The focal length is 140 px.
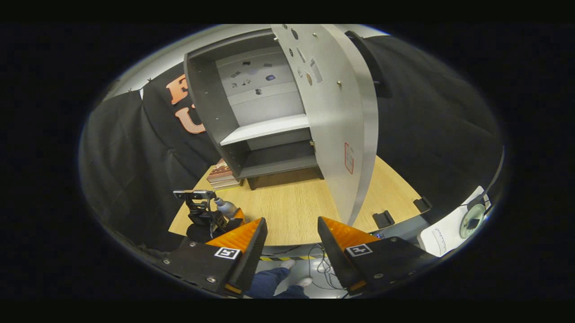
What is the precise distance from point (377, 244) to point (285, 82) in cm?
85.5

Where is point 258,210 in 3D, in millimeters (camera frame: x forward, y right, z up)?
(600, -136, -202)

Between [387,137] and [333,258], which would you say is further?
[387,137]

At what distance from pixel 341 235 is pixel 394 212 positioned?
512 millimetres

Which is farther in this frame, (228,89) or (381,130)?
(381,130)

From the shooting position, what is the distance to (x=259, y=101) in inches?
27.03

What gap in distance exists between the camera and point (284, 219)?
0.533 metres

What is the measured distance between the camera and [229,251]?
70 millimetres

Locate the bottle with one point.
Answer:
[226,207]

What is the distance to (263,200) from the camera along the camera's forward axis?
64.9 cm

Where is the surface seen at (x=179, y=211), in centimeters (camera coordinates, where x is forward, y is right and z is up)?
(65.0, -74.4, -31.1)

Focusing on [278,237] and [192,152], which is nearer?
[278,237]

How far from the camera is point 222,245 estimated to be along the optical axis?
8.5cm

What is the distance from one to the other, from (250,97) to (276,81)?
0.619ft

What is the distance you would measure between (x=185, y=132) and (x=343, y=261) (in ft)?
4.166

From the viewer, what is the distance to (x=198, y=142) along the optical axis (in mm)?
952

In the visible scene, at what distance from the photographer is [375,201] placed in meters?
0.483

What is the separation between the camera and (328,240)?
0.362 feet
